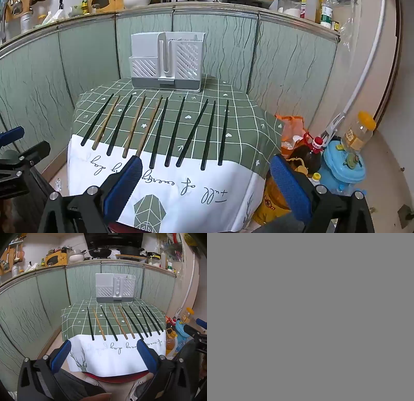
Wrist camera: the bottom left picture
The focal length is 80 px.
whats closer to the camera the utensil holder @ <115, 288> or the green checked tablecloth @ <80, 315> The green checked tablecloth.
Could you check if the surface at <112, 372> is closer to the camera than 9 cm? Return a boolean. False
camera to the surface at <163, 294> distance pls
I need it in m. ~0.711 m.
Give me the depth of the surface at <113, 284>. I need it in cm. ~43.6 cm.
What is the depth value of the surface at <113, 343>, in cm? ~25.1 cm.
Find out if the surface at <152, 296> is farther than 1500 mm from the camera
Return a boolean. False
